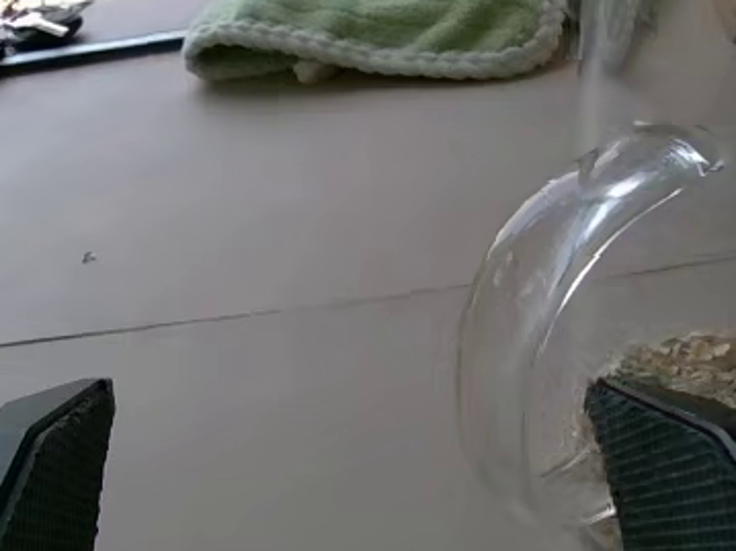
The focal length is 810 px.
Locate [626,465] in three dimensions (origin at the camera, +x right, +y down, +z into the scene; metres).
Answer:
(0.030, 0.023, 0.096)

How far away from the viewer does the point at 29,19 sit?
1.548 ft

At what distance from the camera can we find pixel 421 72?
1.189 feet

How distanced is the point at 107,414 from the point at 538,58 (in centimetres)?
30.1

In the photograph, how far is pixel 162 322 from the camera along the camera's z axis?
23.1 centimetres

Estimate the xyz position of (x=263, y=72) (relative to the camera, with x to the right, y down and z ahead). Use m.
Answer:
(-0.049, -0.093, 0.381)

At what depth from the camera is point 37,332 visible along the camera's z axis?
9.27 inches

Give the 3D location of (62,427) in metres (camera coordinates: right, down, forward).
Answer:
(-0.031, 0.015, 0.078)

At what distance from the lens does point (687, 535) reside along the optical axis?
8.1 cm

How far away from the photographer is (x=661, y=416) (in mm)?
87

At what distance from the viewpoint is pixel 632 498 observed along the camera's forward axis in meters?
0.094

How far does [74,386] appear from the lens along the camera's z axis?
95 mm

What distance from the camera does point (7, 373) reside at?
22.0cm
